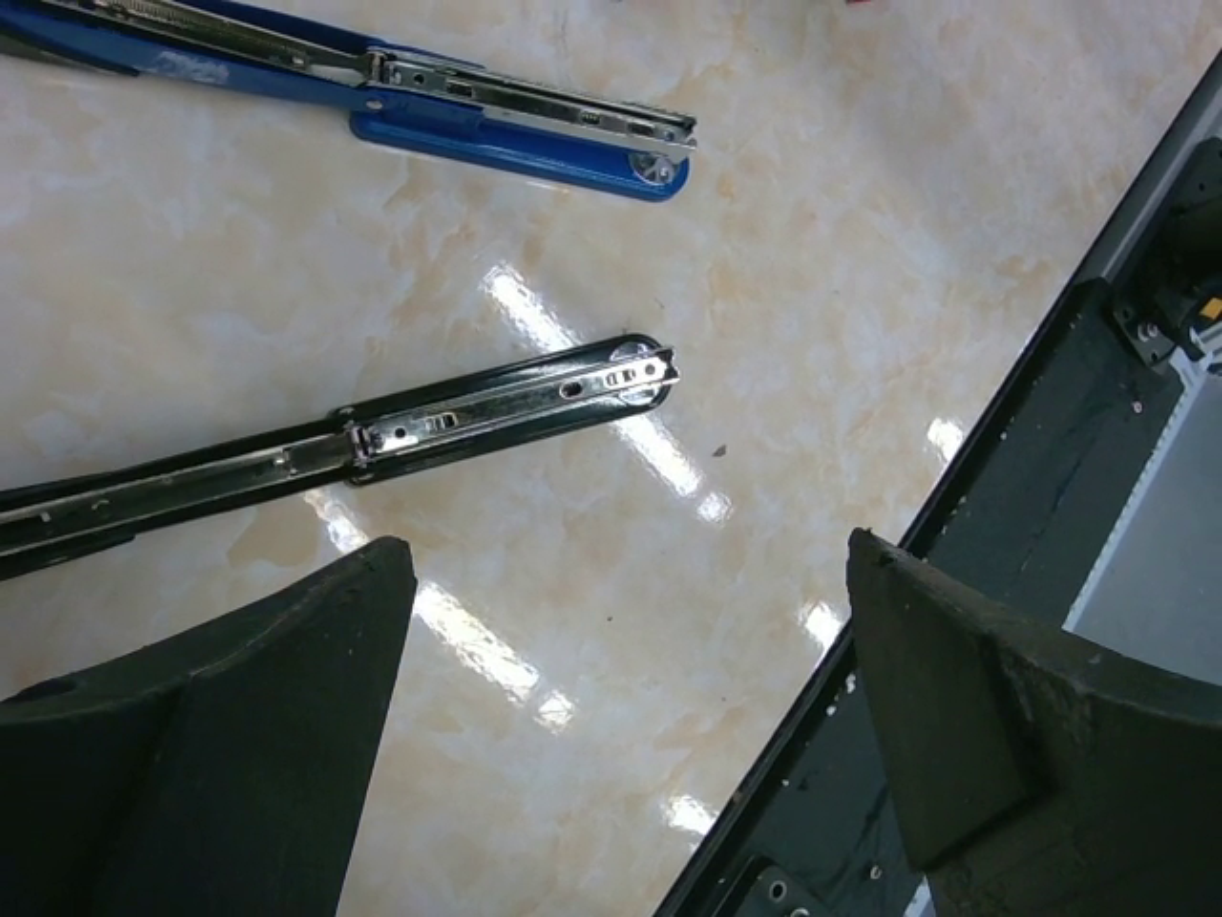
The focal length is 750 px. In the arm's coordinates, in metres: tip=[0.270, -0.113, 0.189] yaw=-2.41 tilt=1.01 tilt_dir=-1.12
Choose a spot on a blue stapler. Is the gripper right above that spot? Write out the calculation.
Blue stapler: pixel (405, 96)
Going straight down, the gripper lands at: (457, 537)
Gap right in the image ≈ -0.030 m
Gap up in the image ≈ 0.167 m
Image right, in the arm's axes = (cos(yaw), sin(yaw)) = (cos(-2.41), sin(-2.41)) = (-0.744, -0.668)
Image up, in the arm's axes = (-sin(yaw), cos(yaw)) = (0.668, -0.744)
Move = gap right × image right + gap up × image up = -0.030 × (-0.744, -0.668) + 0.167 × (0.668, -0.744) = (0.134, -0.104) m
Target = tip + move = (0.270, -0.113) + (0.134, -0.104) = (0.404, -0.217) m
Distance to move = √(0.134² + (-0.104)²) = 0.170 m
Lined up (within 0.02 m)? 0.170 ≥ 0.02, so no
